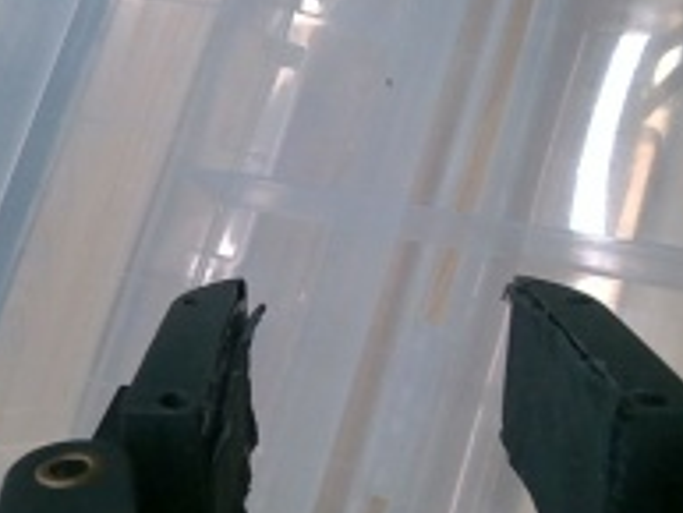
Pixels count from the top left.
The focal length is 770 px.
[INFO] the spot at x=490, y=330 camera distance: 31.4 cm.
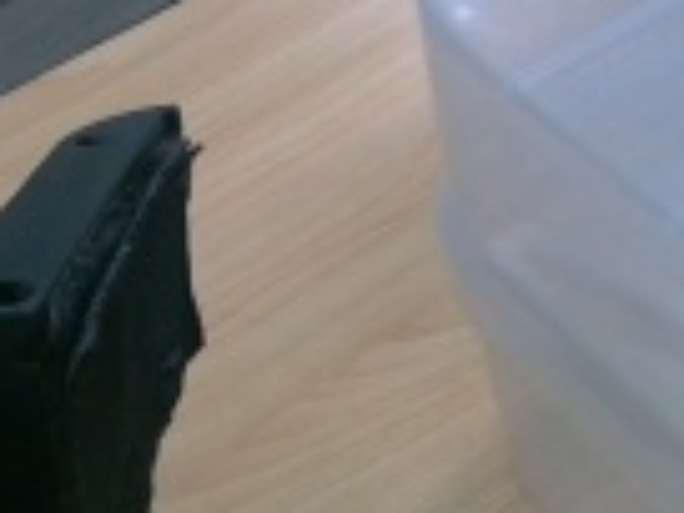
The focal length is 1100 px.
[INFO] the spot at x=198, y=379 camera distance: 38.9 cm.
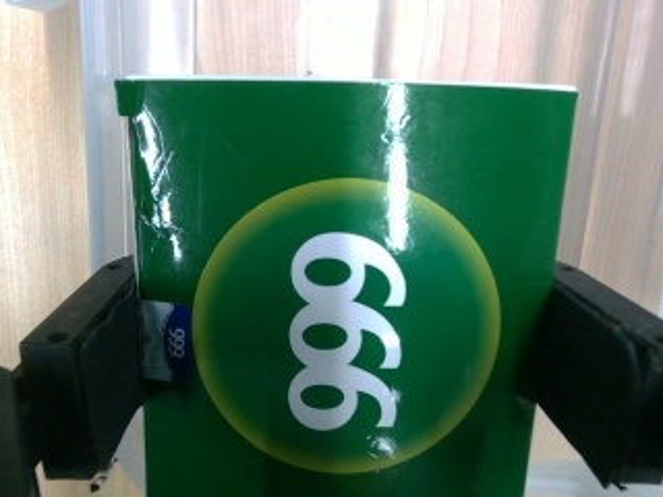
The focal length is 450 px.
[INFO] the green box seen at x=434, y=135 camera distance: 7.4 cm.
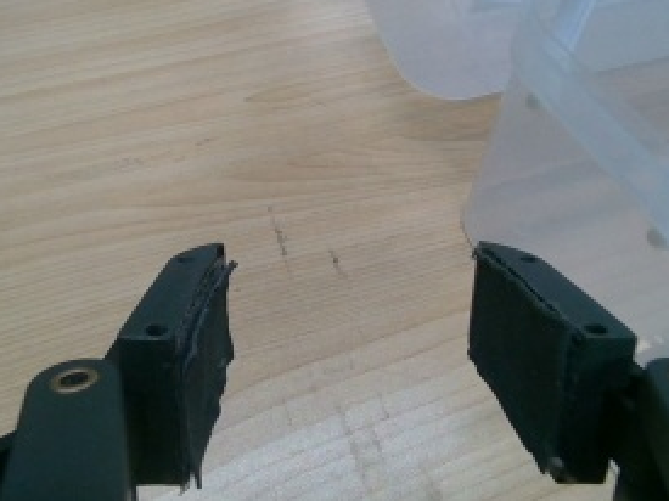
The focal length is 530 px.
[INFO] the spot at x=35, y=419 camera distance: 5.9 cm.
